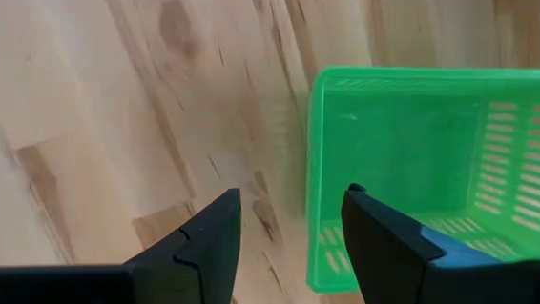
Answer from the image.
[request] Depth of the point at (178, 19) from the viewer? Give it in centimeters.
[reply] 18.1 cm
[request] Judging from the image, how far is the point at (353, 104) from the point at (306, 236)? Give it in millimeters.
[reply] 101 mm
